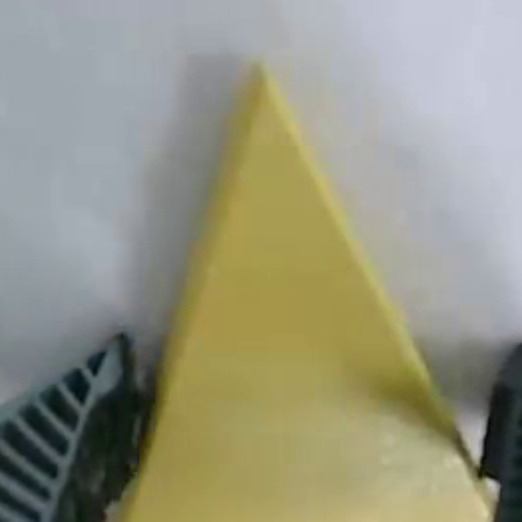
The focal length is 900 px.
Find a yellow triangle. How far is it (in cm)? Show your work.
Location: (303, 477)
Opposite edges: (164, 374), (466, 461)
Size in pixels = sqrt((466 - 164)^2 + (461 - 374)^2) = 314 px
Real size ≈ 4.4 cm
Depth = focal length * real size / size in pixels = 900 * 4.4 / 314 = 12.6 cm
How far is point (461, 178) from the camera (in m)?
0.12
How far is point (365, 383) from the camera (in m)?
0.12
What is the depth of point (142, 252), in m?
0.12
